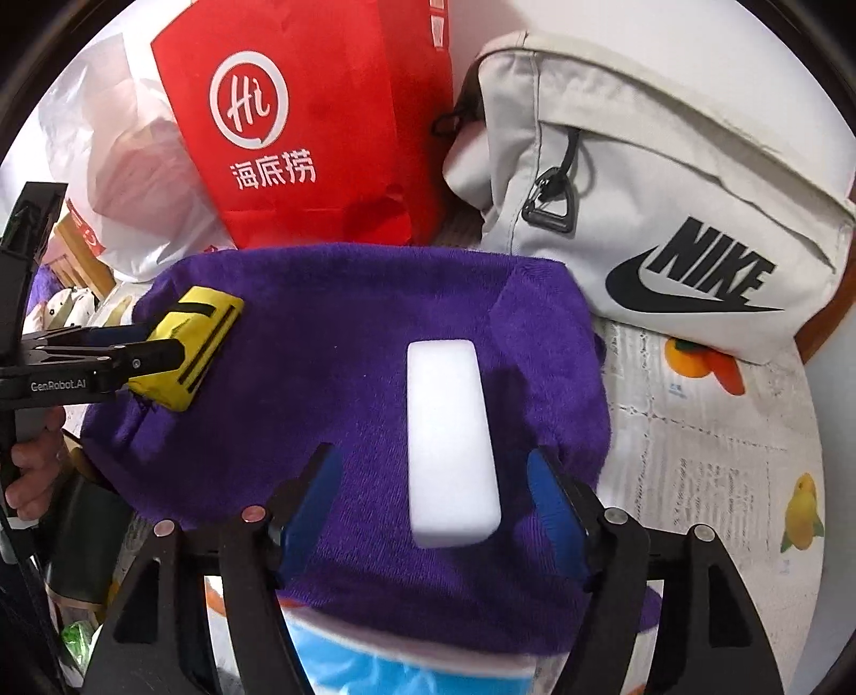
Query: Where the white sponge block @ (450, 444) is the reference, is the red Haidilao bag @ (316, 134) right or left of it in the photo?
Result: Left
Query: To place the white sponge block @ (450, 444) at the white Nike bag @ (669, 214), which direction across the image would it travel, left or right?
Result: Right
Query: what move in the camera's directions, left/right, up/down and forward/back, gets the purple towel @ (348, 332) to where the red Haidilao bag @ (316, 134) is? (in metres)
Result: 0.021 metres to the left / 0.132 metres up / 0.044 metres back
